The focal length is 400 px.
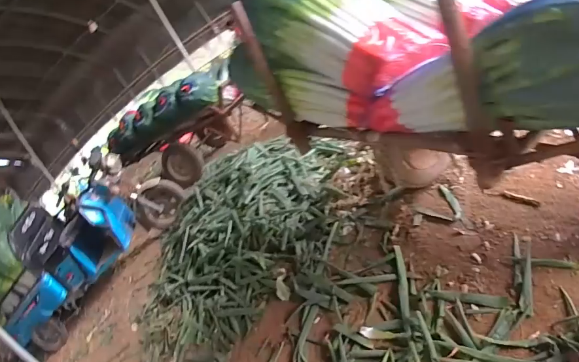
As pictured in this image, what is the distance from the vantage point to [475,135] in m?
0.696

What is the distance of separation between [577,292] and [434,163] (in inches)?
34.50

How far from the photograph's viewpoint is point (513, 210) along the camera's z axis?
1.330 metres

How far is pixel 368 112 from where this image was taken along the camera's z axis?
40.26 inches

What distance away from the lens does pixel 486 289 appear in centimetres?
111.7

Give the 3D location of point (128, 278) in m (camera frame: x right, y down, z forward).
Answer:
(-1.292, 0.667, 2.901)

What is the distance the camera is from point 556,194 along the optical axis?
49.60 inches

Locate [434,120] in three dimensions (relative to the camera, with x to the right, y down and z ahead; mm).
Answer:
(302, -139, 822)

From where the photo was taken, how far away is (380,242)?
1.580m

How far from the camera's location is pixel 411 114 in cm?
88.1

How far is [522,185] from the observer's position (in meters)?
1.401

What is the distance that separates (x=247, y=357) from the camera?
1.467m

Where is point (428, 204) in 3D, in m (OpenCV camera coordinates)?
(0.579, 0.091, 1.614)

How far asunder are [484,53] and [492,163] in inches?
8.27

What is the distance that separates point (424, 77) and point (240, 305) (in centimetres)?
133.0
